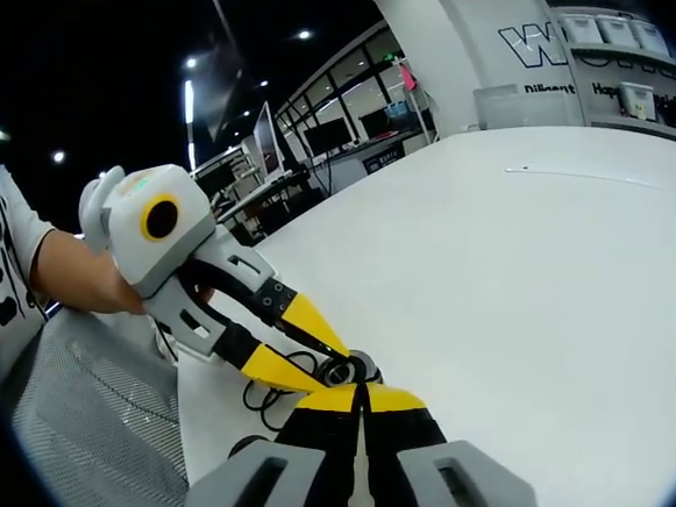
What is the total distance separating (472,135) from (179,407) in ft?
3.609

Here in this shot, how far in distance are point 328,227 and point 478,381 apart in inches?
15.00

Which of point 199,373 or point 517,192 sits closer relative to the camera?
point 199,373

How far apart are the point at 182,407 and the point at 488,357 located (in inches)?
11.08

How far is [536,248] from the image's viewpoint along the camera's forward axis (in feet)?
0.539

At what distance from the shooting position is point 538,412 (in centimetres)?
7.0

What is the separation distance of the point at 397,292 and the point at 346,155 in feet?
6.997

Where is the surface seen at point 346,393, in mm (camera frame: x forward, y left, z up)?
(94, -3, -60)

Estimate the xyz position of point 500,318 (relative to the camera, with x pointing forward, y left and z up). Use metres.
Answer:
(0.132, -0.107, -0.041)

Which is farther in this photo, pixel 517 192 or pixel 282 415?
pixel 517 192

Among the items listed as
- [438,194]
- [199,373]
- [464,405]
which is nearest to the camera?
[464,405]

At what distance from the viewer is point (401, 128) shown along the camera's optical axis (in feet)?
7.592

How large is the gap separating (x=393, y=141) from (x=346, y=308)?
2.154 m

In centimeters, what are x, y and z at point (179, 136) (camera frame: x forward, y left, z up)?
(329.1, 277.6, 206.8)

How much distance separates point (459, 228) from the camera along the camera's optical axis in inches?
9.91

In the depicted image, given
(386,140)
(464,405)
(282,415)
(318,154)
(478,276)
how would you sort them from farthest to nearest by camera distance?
(318,154) → (386,140) → (478,276) → (282,415) → (464,405)

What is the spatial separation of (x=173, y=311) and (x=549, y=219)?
338 mm

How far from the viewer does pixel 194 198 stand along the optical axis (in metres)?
0.134

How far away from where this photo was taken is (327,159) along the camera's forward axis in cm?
236.1

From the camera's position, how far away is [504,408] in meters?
0.083

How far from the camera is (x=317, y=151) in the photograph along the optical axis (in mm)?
2486

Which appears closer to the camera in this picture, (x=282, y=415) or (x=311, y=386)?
(x=311, y=386)

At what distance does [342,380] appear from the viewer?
127 mm
